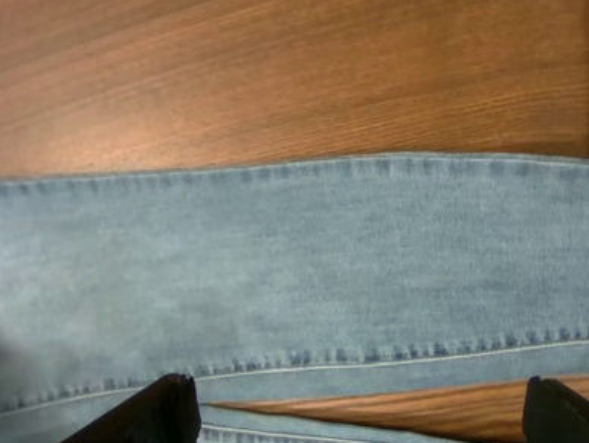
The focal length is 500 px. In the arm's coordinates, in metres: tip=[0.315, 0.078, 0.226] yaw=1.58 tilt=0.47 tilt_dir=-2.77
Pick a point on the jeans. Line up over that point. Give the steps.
Jeans: at (403, 271)
Where the gripper would land: (424, 275)
Offset right in the picture ≈ -0.014 m
Offset up in the picture ≈ 0.002 m
Picture right, in the arm's axes = (cos(yaw), sin(yaw)) = (cos(1.58), sin(1.58)) = (-0.009, 1.000)
Picture up, in the arm's axes = (-sin(yaw), cos(yaw)) = (-1.000, -0.009)
Move = offset right × picture right + offset up × picture up = -0.014 × (-0.009, 1.000) + 0.002 × (-1.000, -0.009) = (-0.002, -0.014) m
Goal = tip + move = (0.315, 0.078) + (-0.002, -0.014) = (0.313, 0.064) m
Length of the move = √((-0.002)² + (-0.014)²) = 0.014 m
Lined up before the move (within 0.02 m)? 0.014 < 0.02, so yes
